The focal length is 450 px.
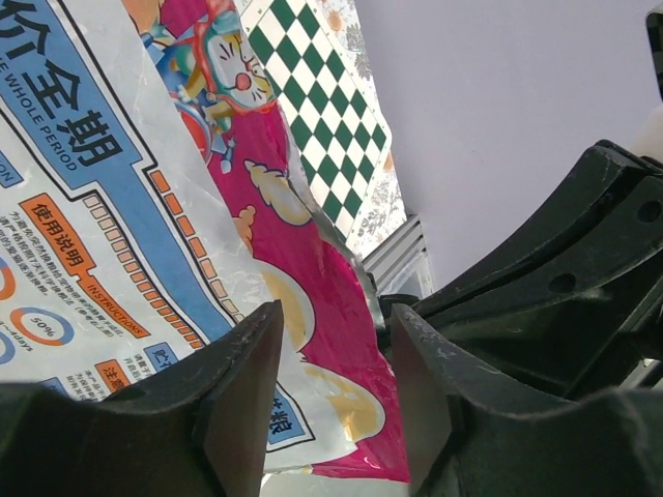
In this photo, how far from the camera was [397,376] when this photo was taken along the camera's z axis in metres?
0.126

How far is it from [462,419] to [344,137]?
658 mm

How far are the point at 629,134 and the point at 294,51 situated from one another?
0.492m

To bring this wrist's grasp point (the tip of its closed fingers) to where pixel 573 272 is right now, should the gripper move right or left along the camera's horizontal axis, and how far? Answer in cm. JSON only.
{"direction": "right", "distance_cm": 8.2}

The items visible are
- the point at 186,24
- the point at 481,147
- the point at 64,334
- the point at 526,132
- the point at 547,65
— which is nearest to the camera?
the point at 186,24

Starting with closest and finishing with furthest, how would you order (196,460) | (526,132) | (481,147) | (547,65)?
(196,460) < (547,65) < (526,132) < (481,147)

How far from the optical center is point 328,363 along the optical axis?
178 millimetres

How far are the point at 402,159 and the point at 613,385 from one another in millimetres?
724

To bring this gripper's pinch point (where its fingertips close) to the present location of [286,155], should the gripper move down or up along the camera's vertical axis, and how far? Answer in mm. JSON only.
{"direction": "up", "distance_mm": 50}

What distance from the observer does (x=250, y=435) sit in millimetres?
95

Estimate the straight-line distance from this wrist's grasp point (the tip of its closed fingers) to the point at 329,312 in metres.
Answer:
0.014

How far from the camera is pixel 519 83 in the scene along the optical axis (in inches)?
26.77

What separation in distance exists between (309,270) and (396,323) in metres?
0.040

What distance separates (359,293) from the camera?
155mm

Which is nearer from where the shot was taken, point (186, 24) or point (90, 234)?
point (186, 24)

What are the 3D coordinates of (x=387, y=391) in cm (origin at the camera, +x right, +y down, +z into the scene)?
(2.3, 5.8, 17.7)

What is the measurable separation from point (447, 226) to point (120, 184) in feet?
2.505

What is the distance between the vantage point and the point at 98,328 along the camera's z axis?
7.24 inches

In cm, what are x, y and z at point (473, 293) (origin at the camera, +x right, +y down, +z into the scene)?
(5.5, 1.7, 17.0)

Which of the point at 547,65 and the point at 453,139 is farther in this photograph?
the point at 453,139

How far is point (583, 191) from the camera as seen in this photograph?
161mm

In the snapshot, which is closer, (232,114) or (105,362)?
(232,114)

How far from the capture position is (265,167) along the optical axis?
0.145 meters

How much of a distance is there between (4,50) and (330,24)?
60.4cm

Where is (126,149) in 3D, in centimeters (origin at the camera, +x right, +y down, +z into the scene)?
(-6.9, -3.3, 15.1)

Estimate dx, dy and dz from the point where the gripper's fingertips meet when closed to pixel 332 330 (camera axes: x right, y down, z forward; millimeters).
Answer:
(-1, 11, 18)

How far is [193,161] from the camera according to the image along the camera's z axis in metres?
0.152
